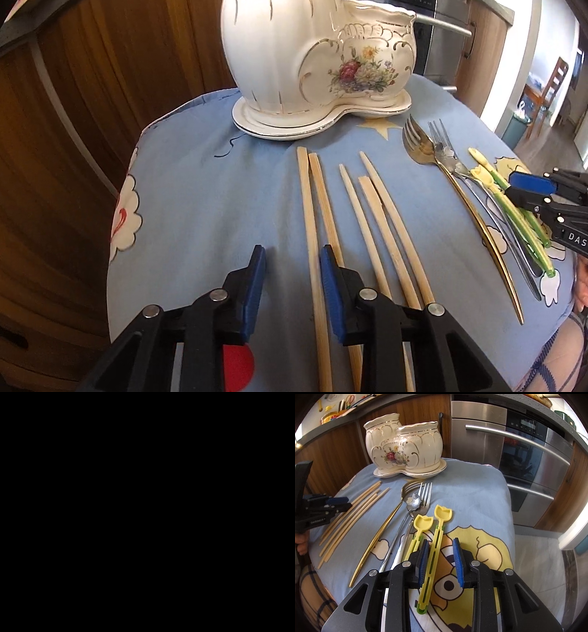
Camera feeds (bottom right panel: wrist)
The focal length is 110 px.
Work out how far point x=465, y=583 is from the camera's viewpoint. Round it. Roughly 6 cm from the viewpoint.
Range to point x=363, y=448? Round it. 42 cm from the camera.
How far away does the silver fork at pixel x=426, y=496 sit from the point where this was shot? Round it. 18 cm.
